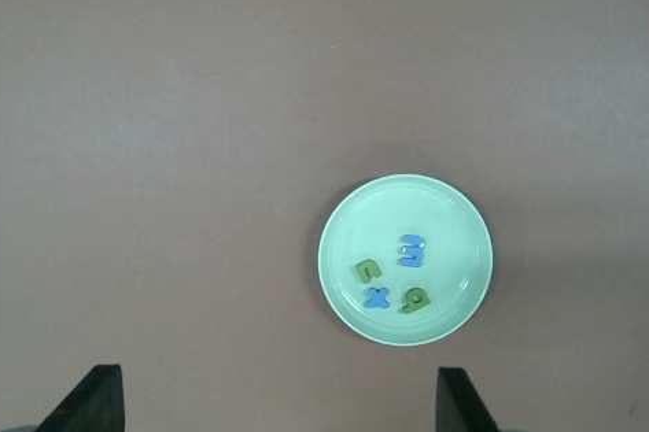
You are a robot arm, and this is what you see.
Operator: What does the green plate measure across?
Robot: 19.9 cm wide.
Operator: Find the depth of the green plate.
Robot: Its depth is about 62.8 cm.
